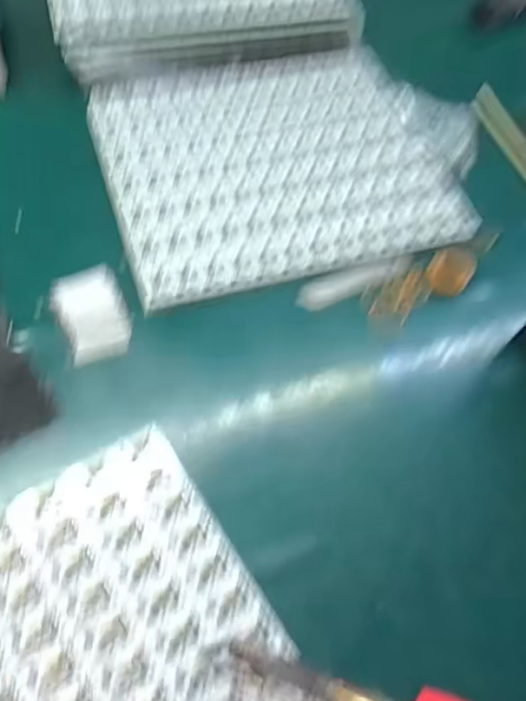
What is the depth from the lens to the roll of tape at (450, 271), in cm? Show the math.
Opposite edges: (424, 270), (476, 270)
Actual size across the line of sight ~ 4.3 cm
Size in pixels = 476 - 424 = 52 px
Focal length ~ 570 px
Depth = focal length * actual size / size in pixels = 570 * 4.3 / 52 = 47.1 cm
